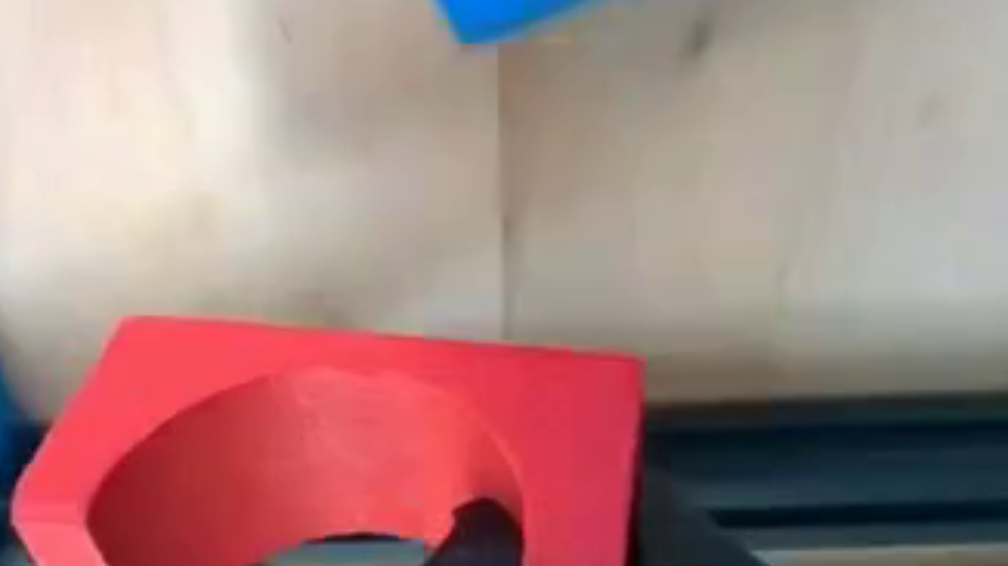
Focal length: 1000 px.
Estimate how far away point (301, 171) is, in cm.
15.7
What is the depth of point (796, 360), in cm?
18.4
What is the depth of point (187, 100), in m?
0.149
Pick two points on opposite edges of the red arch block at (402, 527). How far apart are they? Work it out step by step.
Real size ~ 5.8 cm
Edge pixels: (17, 491), (627, 548)
Apparent size = sqrt((627 - 17)**2 + (548 - 491)**2) = 613 px
